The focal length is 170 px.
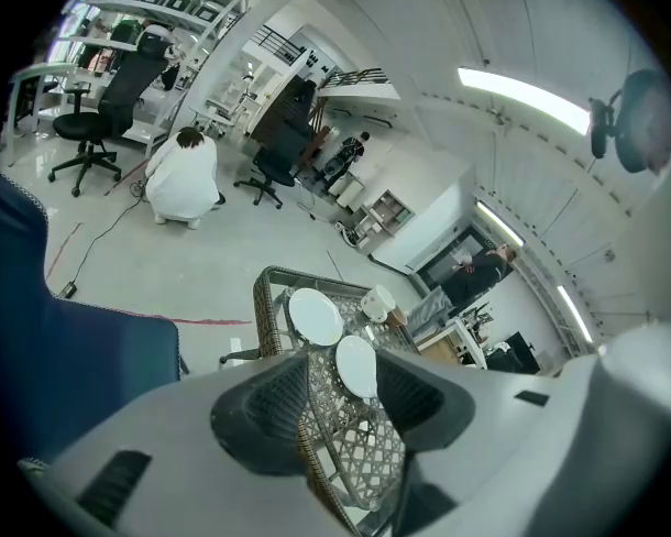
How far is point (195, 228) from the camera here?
1.05 metres

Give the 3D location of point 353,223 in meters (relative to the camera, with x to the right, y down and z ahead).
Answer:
(0.411, -1.020, 3.683)

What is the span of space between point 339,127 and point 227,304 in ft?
23.06

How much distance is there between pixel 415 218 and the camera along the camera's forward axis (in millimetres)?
2941

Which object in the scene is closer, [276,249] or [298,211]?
[276,249]

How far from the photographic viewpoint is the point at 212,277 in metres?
0.94

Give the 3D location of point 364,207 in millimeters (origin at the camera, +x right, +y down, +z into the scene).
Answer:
(616, -1302, 3362)

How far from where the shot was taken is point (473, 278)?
128.2 cm

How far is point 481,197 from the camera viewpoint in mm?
2664

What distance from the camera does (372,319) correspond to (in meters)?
0.58

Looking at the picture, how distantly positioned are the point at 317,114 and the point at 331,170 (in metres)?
3.21

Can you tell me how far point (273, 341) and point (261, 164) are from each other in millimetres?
2121

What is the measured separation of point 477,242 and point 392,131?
3.93 meters

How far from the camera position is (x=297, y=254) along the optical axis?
1.79 meters

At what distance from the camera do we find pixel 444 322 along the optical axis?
362.8cm

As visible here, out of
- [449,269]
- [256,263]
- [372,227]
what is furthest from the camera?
[449,269]

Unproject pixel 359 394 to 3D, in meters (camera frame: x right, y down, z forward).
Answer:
(0.051, 0.277, 0.310)

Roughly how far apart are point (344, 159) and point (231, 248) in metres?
3.06

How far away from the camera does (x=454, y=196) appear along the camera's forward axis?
2813 mm

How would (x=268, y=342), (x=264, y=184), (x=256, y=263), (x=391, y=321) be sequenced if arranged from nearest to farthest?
(x=268, y=342) → (x=391, y=321) → (x=256, y=263) → (x=264, y=184)

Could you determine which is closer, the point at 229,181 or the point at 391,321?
the point at 391,321

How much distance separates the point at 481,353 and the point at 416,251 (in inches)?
117.10

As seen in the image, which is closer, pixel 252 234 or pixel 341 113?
pixel 252 234
